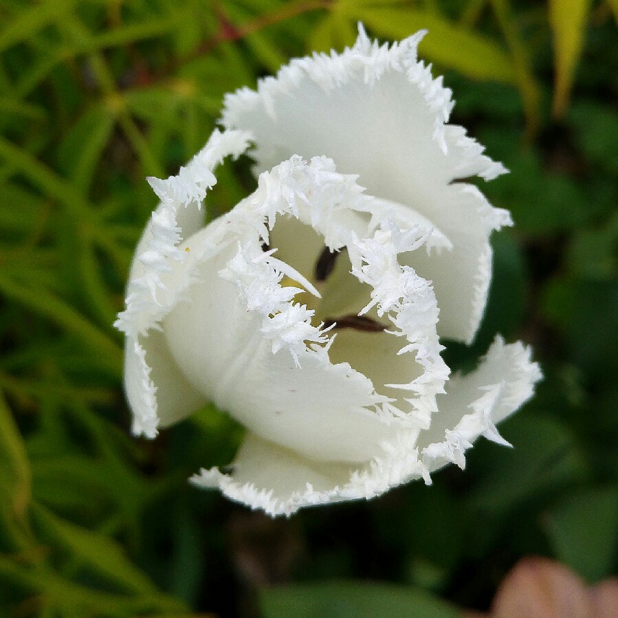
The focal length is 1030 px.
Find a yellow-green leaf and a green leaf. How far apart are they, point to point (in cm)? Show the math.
Yellow-green leaf: pixel (439, 40), depth ~ 21.4 cm
Green leaf: pixel (91, 550), depth ~ 20.1 cm
Gap in the image plane ~ 12.5 cm
Depth gap = 21.4 - 20.1 = 1.3 cm
Distance = sqrt(gap in the image plane**2 + depth gap**2) = sqrt(12.5**2 + 1.3**2) = 12.6 cm
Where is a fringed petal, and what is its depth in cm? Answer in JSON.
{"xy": [387, 153], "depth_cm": 16.8}
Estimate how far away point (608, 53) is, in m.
0.316
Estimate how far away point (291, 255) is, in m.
0.174
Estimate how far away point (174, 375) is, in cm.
16.9
